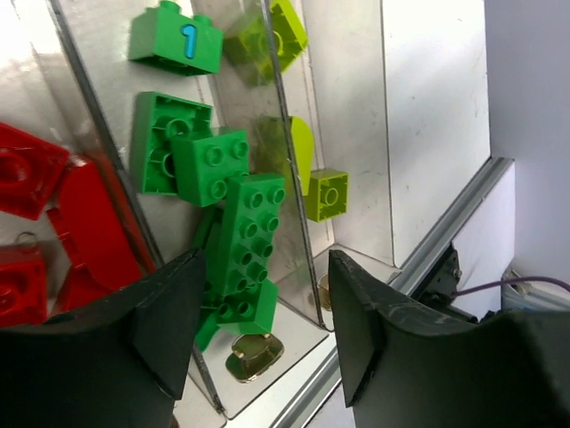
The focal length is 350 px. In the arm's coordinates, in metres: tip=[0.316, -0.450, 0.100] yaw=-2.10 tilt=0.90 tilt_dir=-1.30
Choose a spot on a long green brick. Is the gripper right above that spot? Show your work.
Long green brick: pixel (249, 250)
Spot straight below the gripper: (225, 237)
Gap right in the image: about 0.012 m
Gap up in the image: about -0.008 m
Image right, in the arm's axes = (cos(yaw), sin(yaw)) = (cos(-2.10), sin(-2.10)) = (-0.505, -0.863)
Image up, in the arm's axes = (-sin(yaw), cos(yaw)) = (0.863, -0.505)
Move = gap right * image right + gap up * image up = 0.012 * (-0.505, -0.863) + (-0.008) * (0.863, -0.505) = (-0.013, -0.006) m
Target = tip + move = (0.316, -0.450) + (-0.013, -0.006) = (0.303, -0.456) m
Length of the move = sqrt((-0.013)^2 + (-0.006)^2) = 0.014 m
Lined up (within 0.02 m)? 0.014 < 0.02, so yes
